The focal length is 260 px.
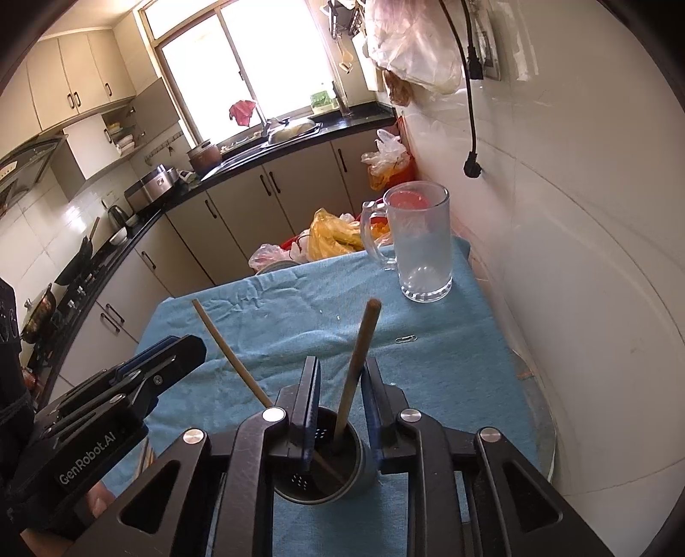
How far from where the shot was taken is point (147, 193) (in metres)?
1.187

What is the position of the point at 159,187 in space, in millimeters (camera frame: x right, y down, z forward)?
(-1089, -666, 1238)

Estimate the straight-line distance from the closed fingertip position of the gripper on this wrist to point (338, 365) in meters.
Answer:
0.206

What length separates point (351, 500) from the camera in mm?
210

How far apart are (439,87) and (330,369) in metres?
0.489

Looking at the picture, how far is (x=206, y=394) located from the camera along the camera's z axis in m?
0.351

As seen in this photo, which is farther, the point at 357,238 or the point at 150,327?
the point at 357,238

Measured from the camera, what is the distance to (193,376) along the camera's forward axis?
0.382 meters

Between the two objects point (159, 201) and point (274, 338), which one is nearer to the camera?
point (274, 338)

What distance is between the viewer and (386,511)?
193mm

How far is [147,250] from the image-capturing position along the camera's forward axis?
116.9 centimetres

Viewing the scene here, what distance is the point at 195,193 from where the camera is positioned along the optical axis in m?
1.271

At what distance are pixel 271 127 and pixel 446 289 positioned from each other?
4.931 feet

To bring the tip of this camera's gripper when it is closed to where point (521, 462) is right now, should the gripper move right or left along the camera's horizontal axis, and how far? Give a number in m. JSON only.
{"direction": "right", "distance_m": 0.051}

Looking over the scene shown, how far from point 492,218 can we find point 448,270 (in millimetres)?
240

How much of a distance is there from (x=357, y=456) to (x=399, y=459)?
4.61 inches

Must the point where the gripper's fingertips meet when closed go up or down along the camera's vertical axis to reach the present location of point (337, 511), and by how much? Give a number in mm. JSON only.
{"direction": "down", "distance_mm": 186}

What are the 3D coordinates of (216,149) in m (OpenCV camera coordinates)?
(-0.830, -1.005, 1.464)

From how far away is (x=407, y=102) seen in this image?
0.665 meters

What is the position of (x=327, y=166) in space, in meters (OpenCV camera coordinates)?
(-0.050, -0.652, 1.205)

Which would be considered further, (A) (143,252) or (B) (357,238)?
(A) (143,252)

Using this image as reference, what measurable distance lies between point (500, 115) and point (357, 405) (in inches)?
18.46

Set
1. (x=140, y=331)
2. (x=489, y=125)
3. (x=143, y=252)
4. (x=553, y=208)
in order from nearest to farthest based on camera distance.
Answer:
(x=553, y=208) → (x=489, y=125) → (x=140, y=331) → (x=143, y=252)

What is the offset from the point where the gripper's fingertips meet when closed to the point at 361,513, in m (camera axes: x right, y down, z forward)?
(0.023, 0.183, 0.068)

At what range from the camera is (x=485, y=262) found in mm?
561

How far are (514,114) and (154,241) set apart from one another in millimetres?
1639

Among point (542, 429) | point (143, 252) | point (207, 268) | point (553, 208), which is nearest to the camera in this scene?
point (553, 208)
